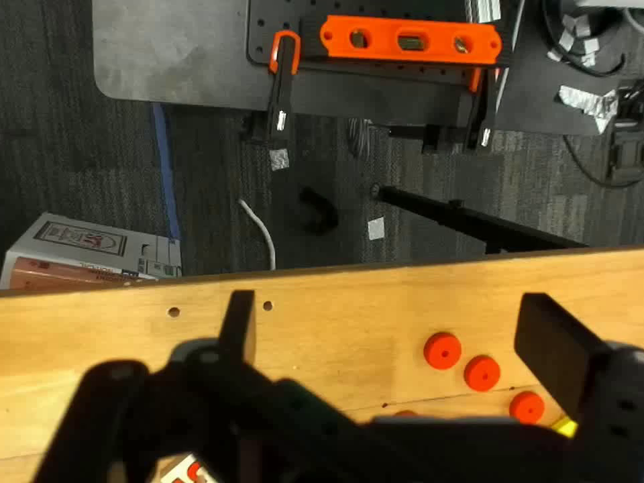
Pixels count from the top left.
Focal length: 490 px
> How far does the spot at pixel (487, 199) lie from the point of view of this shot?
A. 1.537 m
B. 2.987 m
A
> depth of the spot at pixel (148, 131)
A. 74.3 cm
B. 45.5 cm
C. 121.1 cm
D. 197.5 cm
C
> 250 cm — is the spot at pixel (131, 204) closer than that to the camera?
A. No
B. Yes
B
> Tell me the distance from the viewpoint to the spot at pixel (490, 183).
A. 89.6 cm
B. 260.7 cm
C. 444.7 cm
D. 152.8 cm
D
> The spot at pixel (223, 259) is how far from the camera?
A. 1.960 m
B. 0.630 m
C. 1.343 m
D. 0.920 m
C
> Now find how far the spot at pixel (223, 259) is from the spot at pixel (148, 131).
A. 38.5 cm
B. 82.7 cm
A
